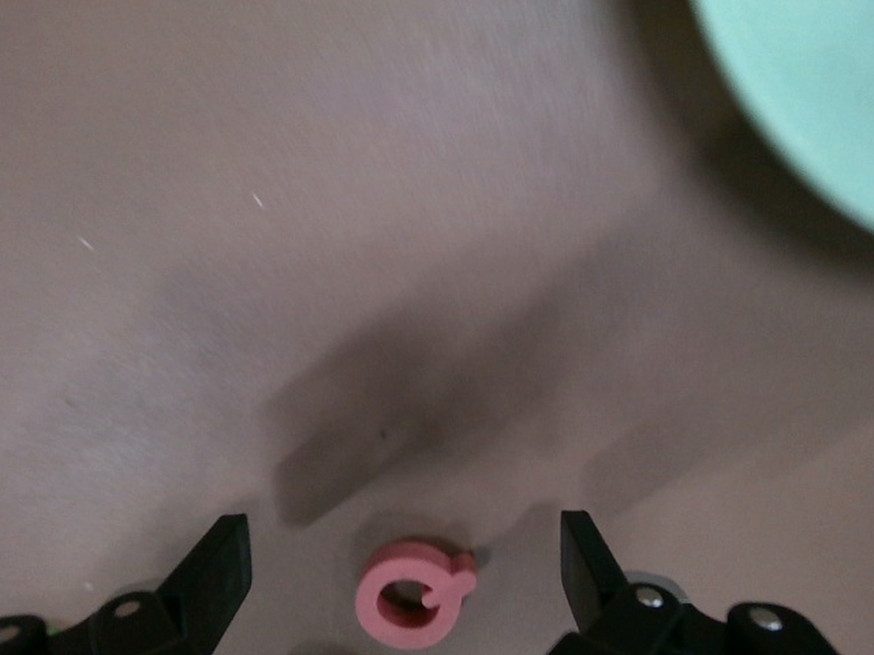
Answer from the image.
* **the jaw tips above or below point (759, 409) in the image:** below
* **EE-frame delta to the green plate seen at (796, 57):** 9.7 cm to the right, 12.9 cm up, 2.4 cm back
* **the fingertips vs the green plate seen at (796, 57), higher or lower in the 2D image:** lower
